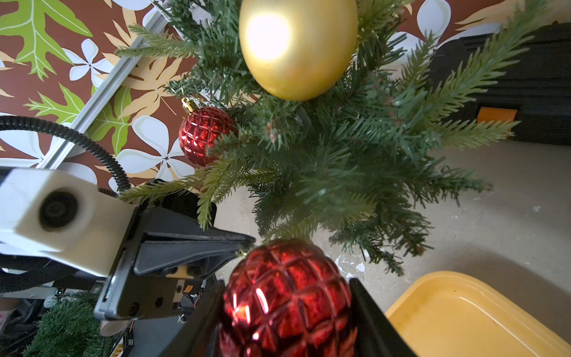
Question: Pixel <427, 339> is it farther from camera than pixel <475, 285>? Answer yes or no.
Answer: Yes.

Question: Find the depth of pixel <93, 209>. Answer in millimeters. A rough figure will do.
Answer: 119

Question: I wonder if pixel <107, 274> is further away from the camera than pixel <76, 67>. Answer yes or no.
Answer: No.

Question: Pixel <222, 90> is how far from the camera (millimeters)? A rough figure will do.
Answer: 171

